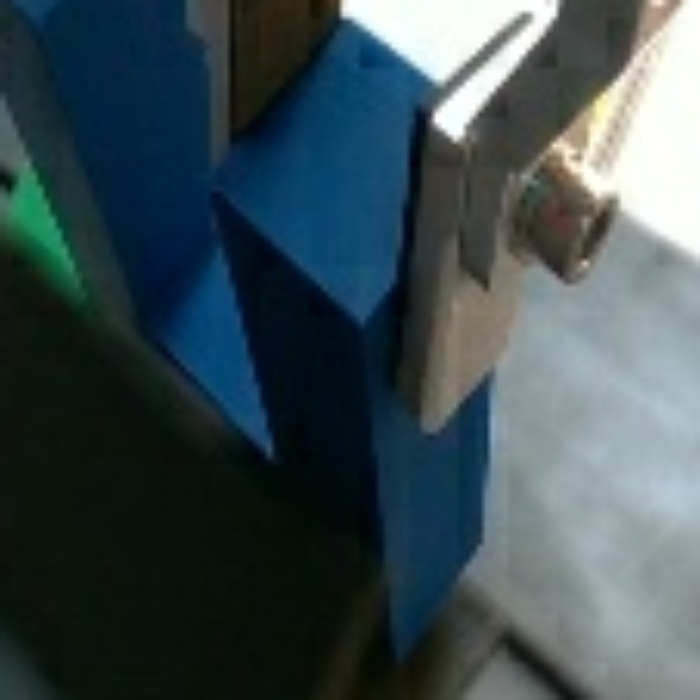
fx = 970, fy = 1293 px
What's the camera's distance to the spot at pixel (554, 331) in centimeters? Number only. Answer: 45.5
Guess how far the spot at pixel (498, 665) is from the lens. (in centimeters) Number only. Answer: 35.2
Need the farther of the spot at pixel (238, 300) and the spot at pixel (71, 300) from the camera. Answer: spot at pixel (71, 300)
